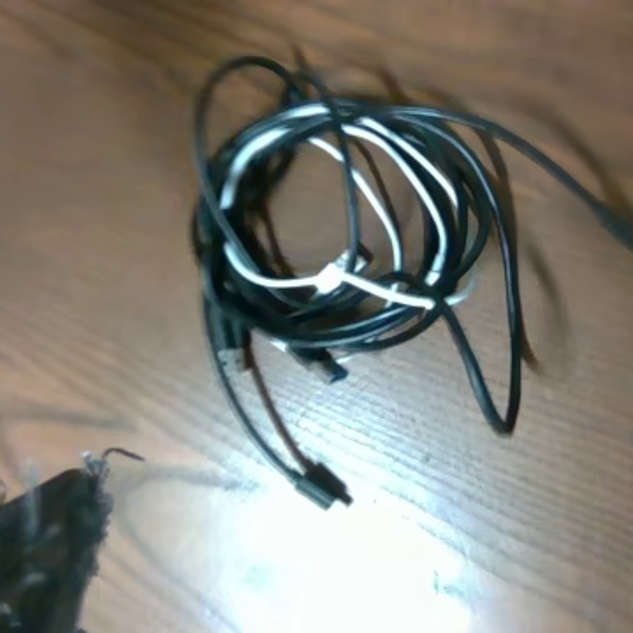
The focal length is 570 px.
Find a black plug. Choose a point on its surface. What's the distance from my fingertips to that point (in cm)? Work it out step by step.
Where the fingertips would meet: pixel (362, 522), depth ≈ 9.5 cm
Black plug: pixel (320, 486), depth ≈ 28.2 cm
Forward = object depth - fingertip depth = 28.2 - 9.5 = 18.7 cm
Right of the fingertips ≈ -2.1 cm
Down from the fingertips ≈ 5.1 cm
Total distance = √(forward² + right² + down²) = √(18.7² + (-2.1)² + 5.1²) = 19.5 cm
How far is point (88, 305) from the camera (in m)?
0.322
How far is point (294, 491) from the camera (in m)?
0.289
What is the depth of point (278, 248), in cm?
28.7
